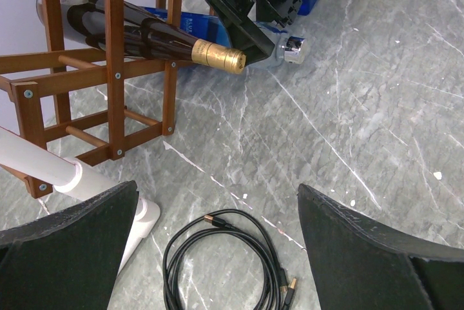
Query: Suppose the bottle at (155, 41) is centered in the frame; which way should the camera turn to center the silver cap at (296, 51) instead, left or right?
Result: right
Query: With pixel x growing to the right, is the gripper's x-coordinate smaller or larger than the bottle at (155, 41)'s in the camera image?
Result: larger
